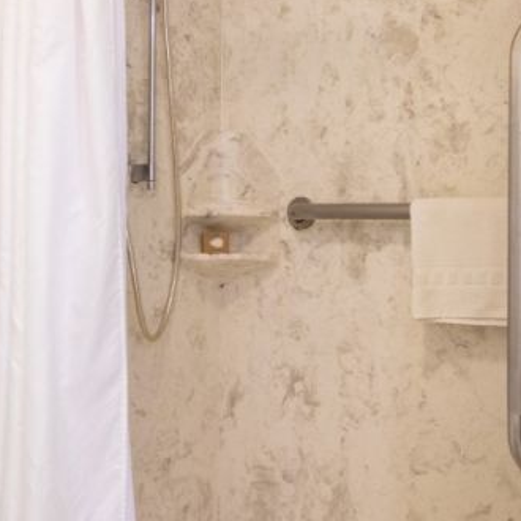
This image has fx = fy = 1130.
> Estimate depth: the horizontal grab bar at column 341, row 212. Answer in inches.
86.1 in, roughly.
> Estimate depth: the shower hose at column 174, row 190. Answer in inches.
90.4 in, roughly.
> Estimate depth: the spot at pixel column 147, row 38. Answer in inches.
88.0 in, roughly.
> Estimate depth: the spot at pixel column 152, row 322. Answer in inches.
88.0 in, roughly.
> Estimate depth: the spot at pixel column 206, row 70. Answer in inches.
94.4 in, roughly.
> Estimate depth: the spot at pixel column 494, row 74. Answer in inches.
82.3 in, roughly.
